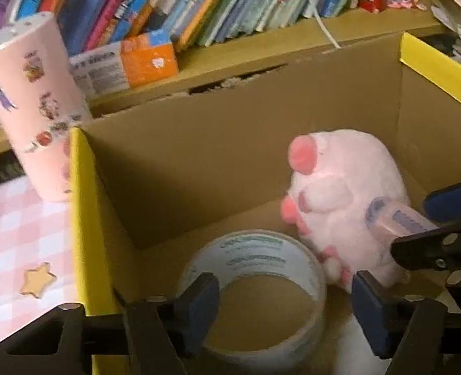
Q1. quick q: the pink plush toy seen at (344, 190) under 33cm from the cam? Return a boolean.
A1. True

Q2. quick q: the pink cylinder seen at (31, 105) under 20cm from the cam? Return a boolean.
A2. False

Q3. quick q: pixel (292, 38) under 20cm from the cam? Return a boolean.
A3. False

